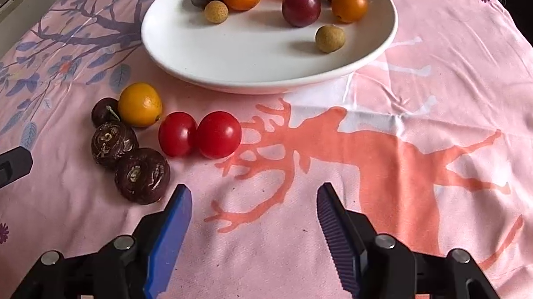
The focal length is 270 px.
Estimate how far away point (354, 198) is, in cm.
15.8
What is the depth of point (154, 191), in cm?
16.0
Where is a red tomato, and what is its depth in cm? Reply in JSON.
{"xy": [219, 134], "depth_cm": 17.0}
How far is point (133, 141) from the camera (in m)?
0.190
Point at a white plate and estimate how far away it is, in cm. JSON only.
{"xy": [253, 52], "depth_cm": 24.3}
